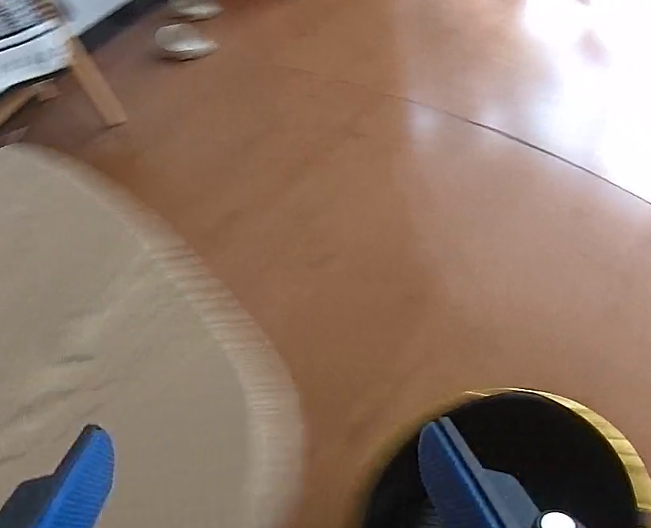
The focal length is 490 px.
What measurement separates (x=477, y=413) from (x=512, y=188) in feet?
1.835

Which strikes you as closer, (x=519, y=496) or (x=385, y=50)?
(x=519, y=496)

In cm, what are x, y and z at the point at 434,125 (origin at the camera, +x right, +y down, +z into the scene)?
(22.9, -28.6, 96.0)

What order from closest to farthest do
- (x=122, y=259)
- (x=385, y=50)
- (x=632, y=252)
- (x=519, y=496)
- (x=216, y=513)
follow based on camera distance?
(x=519, y=496) < (x=216, y=513) < (x=122, y=259) < (x=632, y=252) < (x=385, y=50)

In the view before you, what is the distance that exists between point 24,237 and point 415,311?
0.548 metres

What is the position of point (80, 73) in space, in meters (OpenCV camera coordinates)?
(-0.630, -0.524, 1.105)

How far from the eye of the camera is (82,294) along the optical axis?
261mm

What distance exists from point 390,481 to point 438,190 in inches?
23.09

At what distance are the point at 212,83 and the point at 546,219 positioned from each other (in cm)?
94.7

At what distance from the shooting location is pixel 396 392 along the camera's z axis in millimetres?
647

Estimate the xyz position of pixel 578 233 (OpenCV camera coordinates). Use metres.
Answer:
(0.427, -0.059, 0.738)

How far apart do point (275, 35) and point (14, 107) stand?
0.784m

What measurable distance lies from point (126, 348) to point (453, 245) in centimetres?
63.2

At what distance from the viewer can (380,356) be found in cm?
68.6

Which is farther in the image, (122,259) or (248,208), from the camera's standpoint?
(248,208)

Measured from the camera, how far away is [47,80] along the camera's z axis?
99.1cm

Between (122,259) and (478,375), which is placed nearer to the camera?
(122,259)

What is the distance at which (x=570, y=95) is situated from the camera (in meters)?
0.952

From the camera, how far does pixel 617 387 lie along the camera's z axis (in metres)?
0.577

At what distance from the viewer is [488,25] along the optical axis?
1.186 meters

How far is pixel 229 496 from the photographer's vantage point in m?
0.177

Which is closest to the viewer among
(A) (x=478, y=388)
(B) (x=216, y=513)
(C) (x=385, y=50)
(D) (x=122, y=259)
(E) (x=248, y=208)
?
(B) (x=216, y=513)

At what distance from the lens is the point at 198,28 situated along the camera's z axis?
155.3 centimetres
